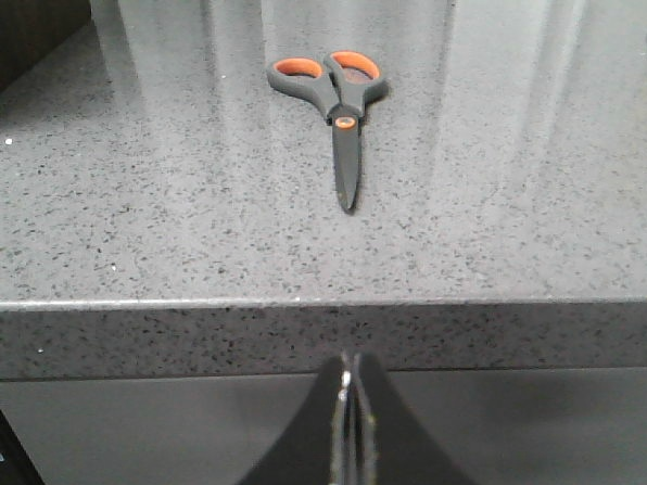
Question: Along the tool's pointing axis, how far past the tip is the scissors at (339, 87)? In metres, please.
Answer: 0.258 metres

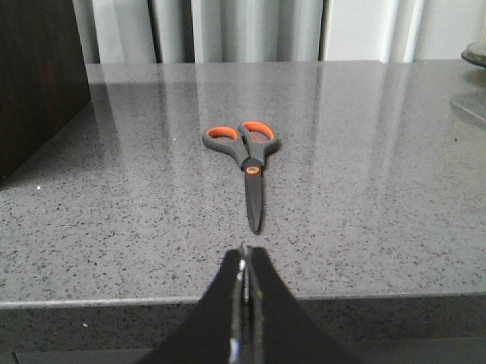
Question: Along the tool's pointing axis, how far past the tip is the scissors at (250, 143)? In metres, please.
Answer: 0.260 metres

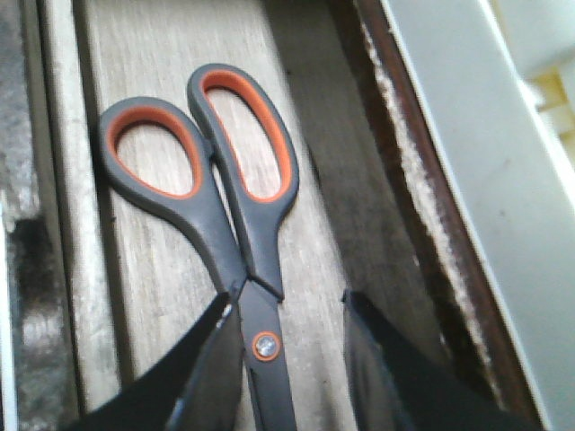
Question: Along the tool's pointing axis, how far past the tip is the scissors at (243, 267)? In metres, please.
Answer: 0.047 metres

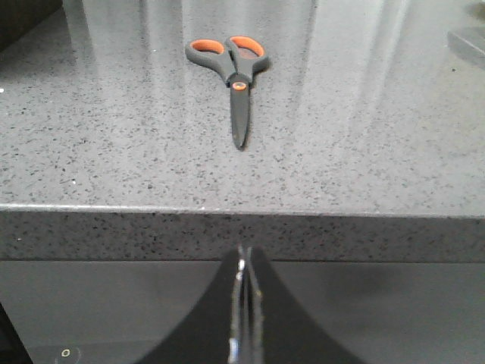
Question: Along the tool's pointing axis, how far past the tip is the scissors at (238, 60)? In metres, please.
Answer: 0.255 metres

